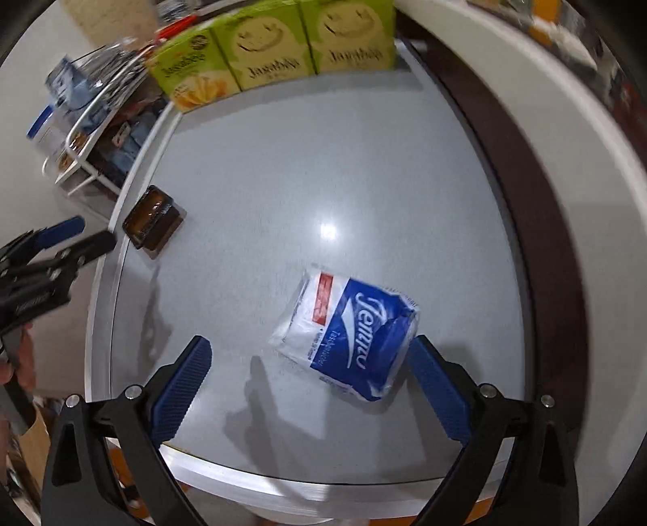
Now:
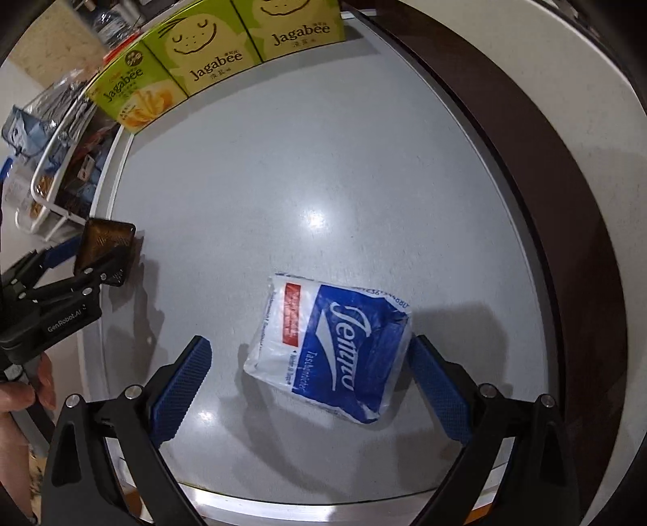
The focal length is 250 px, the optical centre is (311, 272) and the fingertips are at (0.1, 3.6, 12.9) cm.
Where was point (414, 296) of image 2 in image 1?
[418, 302]
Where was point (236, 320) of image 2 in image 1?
[263, 301]
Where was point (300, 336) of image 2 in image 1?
[327, 317]
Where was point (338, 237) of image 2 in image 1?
[361, 241]
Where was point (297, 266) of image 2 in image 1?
[322, 261]
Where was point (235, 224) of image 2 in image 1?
[272, 215]
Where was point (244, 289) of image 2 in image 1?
[273, 275]
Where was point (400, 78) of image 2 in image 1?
[436, 114]
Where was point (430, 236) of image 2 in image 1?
[438, 253]
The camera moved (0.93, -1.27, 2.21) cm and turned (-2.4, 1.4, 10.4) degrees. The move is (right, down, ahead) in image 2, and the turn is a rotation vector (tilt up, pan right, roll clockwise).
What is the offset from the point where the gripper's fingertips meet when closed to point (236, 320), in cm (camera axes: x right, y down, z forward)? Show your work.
Match in image 1: (263, 301)
Lens distortion: too large to triangulate
Estimated depth: about 14.2 cm
Right of the camera: about -4.5 cm
Down from the camera: about 2.9 cm
Offset = (right, down, depth) - fingertips = (-4.5, 2.9, 14.2) - (0.1, 3.6, 12.9) = (-4.6, -0.7, 1.3) cm
Is that point where the fingertips would close? maybe
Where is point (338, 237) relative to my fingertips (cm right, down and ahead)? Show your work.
Match in image 1: (361, 241)
Lens distortion: too large to triangulate
Estimated depth: about 13.9 cm
Right of the camera = (x - centre x) * depth / focal length = (338 - 311) * 13.9 / 250 = 1.5 cm
Down from the camera = (y - centre y) * depth / focal length = (237 - 272) * 13.9 / 250 = -1.9 cm
Offset = (right, down, depth) - fingertips = (1.5, -1.9, 13.9) - (0.1, 3.6, 12.9) = (1.4, -5.5, 1.0) cm
Is that point where the fingertips would close? no
